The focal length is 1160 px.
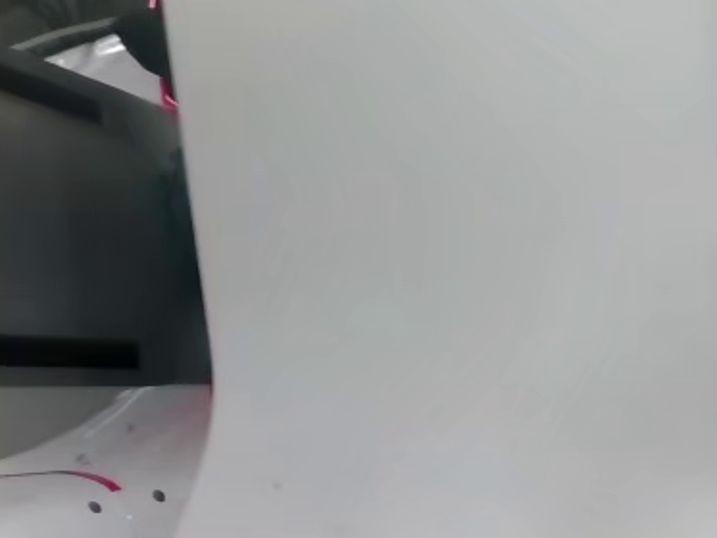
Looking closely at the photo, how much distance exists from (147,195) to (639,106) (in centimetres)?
49.1

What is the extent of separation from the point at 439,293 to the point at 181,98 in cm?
8.1

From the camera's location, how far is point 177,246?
701mm

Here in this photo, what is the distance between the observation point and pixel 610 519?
22.8 centimetres

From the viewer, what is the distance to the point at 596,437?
23.0 centimetres

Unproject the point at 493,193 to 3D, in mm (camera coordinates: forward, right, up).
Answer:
(244, 28, 16)

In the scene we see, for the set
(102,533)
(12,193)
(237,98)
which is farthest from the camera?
(102,533)

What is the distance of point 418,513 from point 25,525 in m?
0.650

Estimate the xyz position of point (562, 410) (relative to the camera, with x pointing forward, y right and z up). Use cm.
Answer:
(23.4, 4.1, -2.9)

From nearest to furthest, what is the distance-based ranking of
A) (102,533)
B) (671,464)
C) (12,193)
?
1. (671,464)
2. (12,193)
3. (102,533)

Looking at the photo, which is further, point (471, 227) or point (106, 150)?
point (106, 150)

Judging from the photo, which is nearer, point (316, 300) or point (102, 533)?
point (316, 300)

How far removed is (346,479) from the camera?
0.830ft

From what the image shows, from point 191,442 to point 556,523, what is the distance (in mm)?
565

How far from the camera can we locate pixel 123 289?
0.650 m

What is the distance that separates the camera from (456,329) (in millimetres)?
245

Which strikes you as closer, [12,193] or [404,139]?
[404,139]

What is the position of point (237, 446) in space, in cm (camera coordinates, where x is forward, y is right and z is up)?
(26.5, -2.8, -4.1)

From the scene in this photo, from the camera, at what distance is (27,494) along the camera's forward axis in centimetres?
82.4

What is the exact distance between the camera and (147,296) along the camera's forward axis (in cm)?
66.5

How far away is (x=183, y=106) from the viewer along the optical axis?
0.279m

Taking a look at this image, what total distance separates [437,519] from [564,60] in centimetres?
9.9

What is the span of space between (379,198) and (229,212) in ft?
0.125
